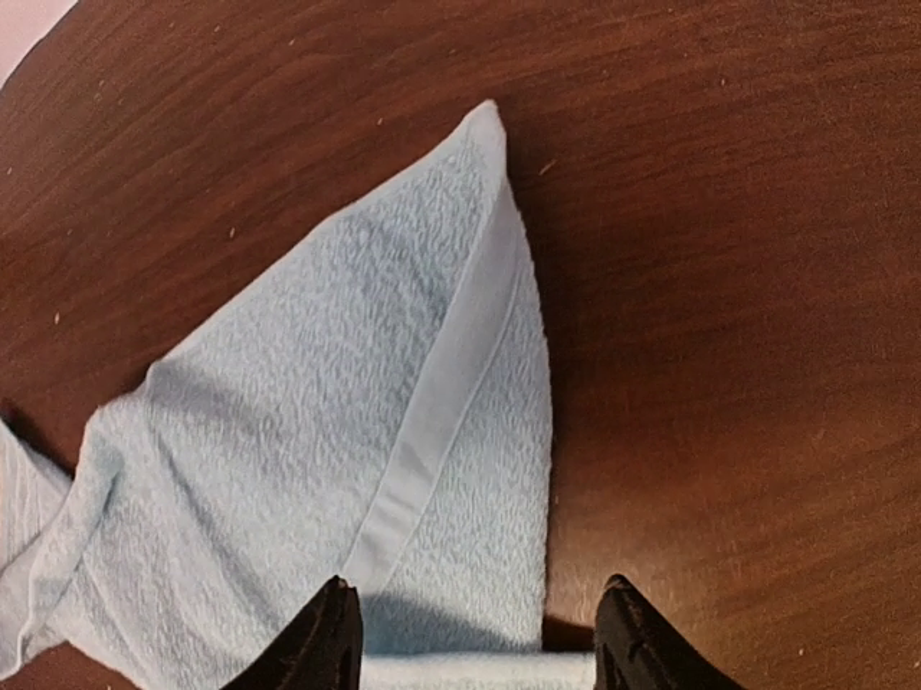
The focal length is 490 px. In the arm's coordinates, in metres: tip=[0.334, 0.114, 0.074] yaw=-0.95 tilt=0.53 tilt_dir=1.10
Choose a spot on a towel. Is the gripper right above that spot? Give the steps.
Towel: at (347, 424)
Where the gripper would land: (521, 524)
Error right in the picture ≈ -0.058 m
Error up in the picture ≈ 0.032 m
Picture right, in the arm's axes = (cos(yaw), sin(yaw)) = (cos(-0.95), sin(-0.95)) = (0.582, -0.813)
Picture up, in the arm's axes = (-sin(yaw), cos(yaw)) = (0.813, 0.582)
Move = error right × picture right + error up × picture up = -0.058 × (0.582, -0.813) + 0.032 × (0.813, 0.582) = (-0.008, 0.066) m
Goal = tip + move = (0.334, 0.114) + (-0.008, 0.066) = (0.326, 0.180) m
Length of the move = √((-0.008)² + 0.066²) = 0.066 m
Lined up (within 0.02 m)? 0.066 ≥ 0.02, so no
